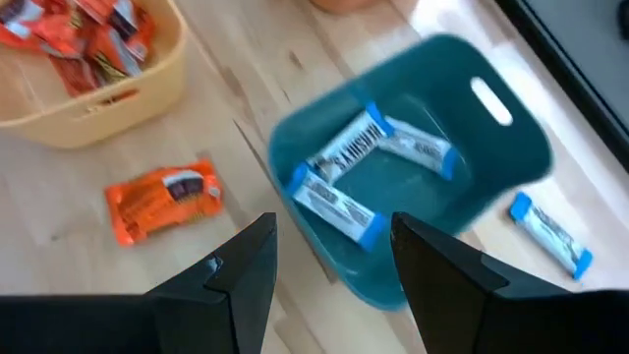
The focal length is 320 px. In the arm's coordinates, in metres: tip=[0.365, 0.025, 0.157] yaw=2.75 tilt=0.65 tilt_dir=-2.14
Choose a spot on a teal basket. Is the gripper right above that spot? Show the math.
Teal basket: at (511, 161)
Where the gripper would land: (300, 251)
Offset right in the image ~ 0.175 m
Offset up in the image ~ 0.073 m
Image right, in the arm's axes = (cos(yaw), sin(yaw)) = (cos(2.75), sin(2.75)) = (-0.924, 0.382)
Image up, in the arm's axes = (-sin(yaw), cos(yaw)) = (-0.382, -0.924)
Move = offset right * image right + offset up * image up = 0.175 * (-0.924, 0.382) + 0.073 * (-0.382, -0.924) = (-0.190, -0.001) m
New position = tip + move = (0.365, 0.025) + (-0.190, -0.001) = (0.175, 0.024) m
Distance to move = sqrt((-0.190)**2 + (-0.001)**2) = 0.190 m
Lined up (within 0.02 m)? 0.190 >= 0.02, so no
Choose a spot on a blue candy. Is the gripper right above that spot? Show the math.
Blue candy: at (343, 152)
Where the gripper would land: (300, 251)
Offset right in the image ~ 0.036 m
Offset up in the image ~ 0.084 m
Image right, in the arm's axes = (cos(yaw), sin(yaw)) = (cos(2.75), sin(2.75)) = (-0.924, 0.382)
Image up, in the arm's axes = (-sin(yaw), cos(yaw)) = (-0.382, -0.924)
Move = offset right * image right + offset up * image up = 0.036 * (-0.924, 0.382) + 0.084 * (-0.382, -0.924) = (-0.065, -0.064) m
New position = tip + move = (0.365, 0.025) + (-0.065, -0.064) = (0.300, -0.039) m
Distance to move = sqrt((-0.065)**2 + (-0.064)**2) = 0.091 m
Lined up (within 0.02 m)? 0.091 >= 0.02, so no
